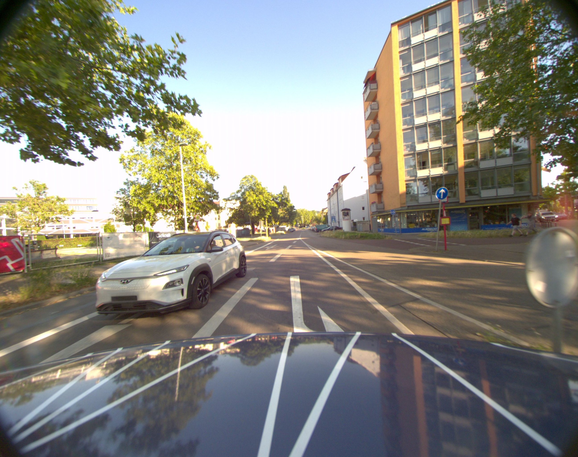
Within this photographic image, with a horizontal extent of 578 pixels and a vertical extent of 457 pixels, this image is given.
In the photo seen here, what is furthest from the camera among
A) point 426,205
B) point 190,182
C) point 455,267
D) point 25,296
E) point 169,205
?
point 426,205

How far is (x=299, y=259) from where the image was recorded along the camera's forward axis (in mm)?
10311

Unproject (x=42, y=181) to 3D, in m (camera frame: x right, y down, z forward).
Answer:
(-27.31, -5.38, 22.41)

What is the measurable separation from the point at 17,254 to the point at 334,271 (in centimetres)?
1257

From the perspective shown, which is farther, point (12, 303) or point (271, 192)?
point (271, 192)

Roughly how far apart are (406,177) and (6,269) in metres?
28.4

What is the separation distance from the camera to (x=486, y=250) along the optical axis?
10505 millimetres

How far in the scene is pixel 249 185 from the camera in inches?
1930

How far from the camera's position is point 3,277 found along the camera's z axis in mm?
7897

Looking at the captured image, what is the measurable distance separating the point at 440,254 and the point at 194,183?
20327mm

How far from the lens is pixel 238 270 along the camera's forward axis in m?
6.22

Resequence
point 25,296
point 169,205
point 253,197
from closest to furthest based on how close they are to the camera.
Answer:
point 25,296 → point 169,205 → point 253,197

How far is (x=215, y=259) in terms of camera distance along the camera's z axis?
4869 mm

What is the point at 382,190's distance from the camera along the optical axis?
28050 millimetres

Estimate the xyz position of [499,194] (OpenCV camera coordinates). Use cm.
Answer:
(1940, -339, 1884)

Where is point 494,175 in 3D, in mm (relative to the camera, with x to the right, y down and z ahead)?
(19094, -5205, 18988)

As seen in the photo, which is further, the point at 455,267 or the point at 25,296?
the point at 455,267

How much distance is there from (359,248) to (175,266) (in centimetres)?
1235

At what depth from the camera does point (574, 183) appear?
32586mm

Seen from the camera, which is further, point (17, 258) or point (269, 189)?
point (269, 189)

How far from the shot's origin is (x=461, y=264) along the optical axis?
25.7 ft

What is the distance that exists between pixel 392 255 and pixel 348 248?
3.69 meters

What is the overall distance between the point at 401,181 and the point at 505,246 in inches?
479
